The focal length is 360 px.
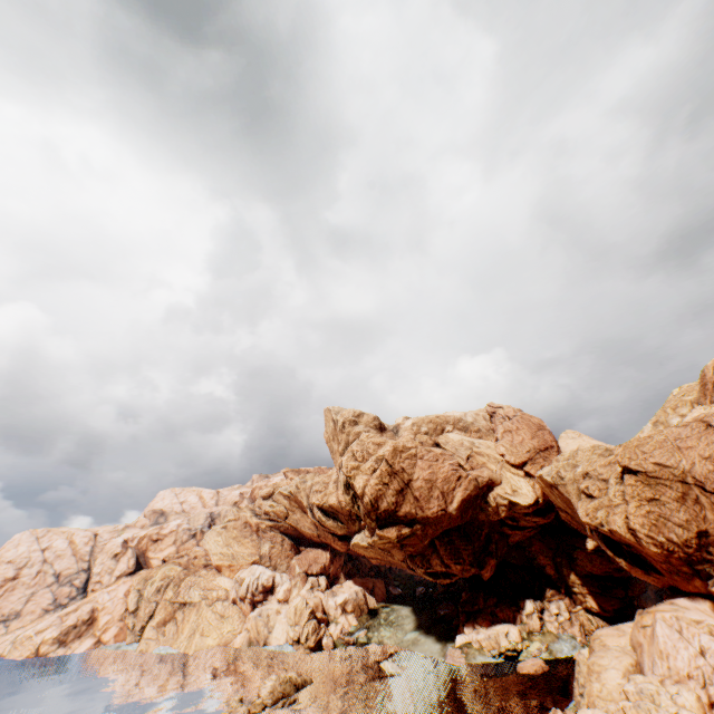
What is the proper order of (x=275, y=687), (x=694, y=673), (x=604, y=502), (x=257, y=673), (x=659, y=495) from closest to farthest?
(x=694, y=673), (x=659, y=495), (x=604, y=502), (x=275, y=687), (x=257, y=673)

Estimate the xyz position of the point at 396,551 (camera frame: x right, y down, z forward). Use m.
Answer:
(7.31, 35.96, 65.94)

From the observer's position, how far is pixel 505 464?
6384 cm

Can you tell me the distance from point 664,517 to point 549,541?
1625 inches

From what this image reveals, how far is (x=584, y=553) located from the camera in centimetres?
6378

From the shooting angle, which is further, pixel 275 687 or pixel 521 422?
pixel 521 422

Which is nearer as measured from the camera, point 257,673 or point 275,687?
point 275,687

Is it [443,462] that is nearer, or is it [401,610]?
[443,462]

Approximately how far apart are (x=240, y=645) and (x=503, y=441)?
6820 cm

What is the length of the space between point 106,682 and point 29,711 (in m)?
10.9

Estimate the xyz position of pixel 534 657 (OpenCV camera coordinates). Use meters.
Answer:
(26.53, 44.82, 53.22)

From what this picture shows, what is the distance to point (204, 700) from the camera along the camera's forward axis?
4931 centimetres

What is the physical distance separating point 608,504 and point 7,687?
9753 centimetres

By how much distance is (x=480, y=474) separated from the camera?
196 ft

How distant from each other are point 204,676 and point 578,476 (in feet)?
217

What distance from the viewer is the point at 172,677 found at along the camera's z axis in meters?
58.8

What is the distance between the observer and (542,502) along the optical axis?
60.6m

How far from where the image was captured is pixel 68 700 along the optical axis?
5306 centimetres

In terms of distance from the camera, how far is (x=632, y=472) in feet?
121

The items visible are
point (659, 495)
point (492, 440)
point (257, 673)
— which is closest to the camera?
point (659, 495)

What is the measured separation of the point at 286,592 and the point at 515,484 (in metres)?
55.0

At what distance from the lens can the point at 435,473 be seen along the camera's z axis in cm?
5741

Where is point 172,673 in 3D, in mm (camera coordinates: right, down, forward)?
(-31516, 53987, 60938)
